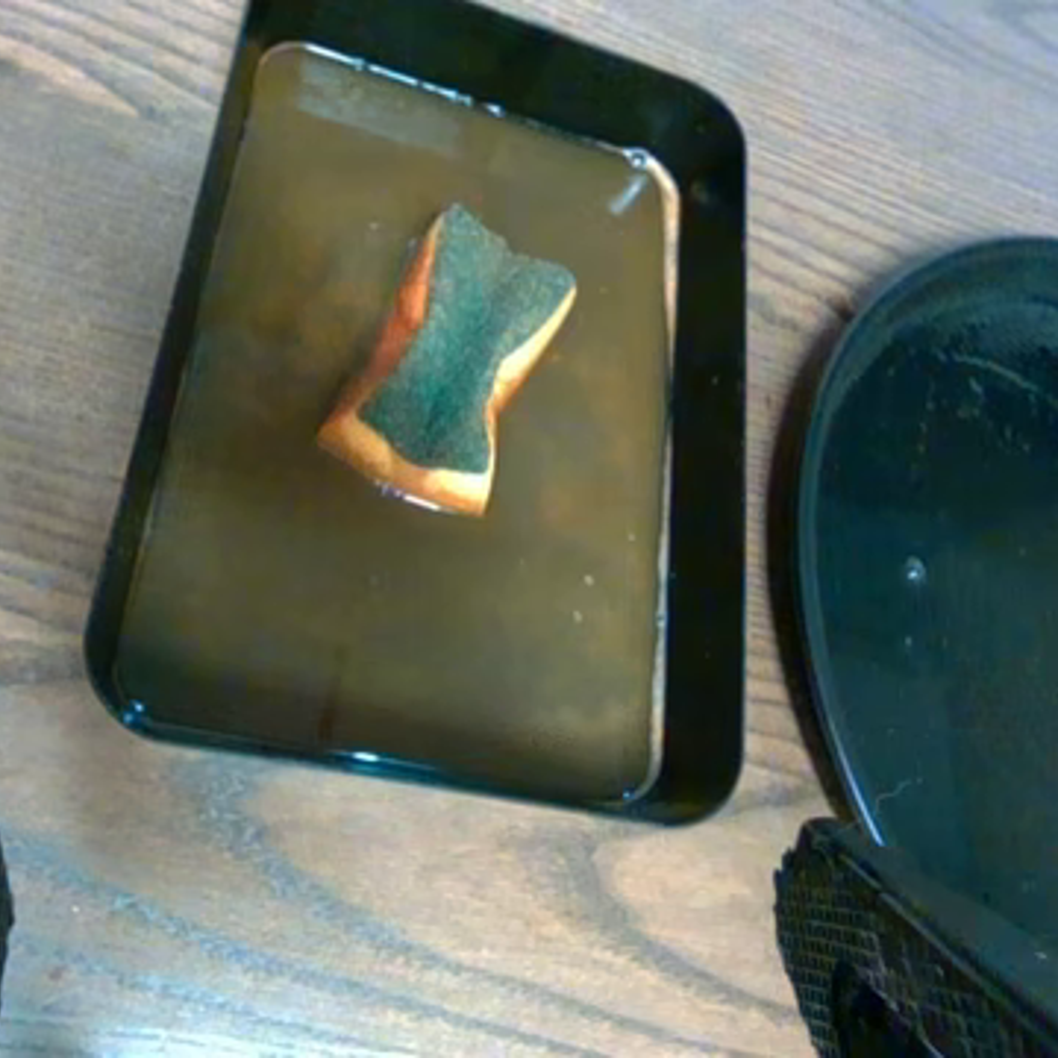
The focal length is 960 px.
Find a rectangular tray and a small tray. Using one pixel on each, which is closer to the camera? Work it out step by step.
Rectangular tray: pixel (442, 42), depth: about 34.3 cm
Small tray: pixel (207, 695), depth: about 27.2 cm
Depths: 27.2 < 34.3
Answer: small tray
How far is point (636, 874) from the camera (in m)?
0.295
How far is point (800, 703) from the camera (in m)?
0.331
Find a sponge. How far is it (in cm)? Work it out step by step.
Position in the image: (483, 304)
Opposite edges: (383, 325), (512, 394)
Apparent size = sqrt((512 - 383)^2 + (394 - 325)^2) = 146 px
Physical size: about 4.8 cm
Depth = focal length * physical size / apparent size = 960 * 4.8 / 146 = 31.6 cm
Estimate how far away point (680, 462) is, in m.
0.333
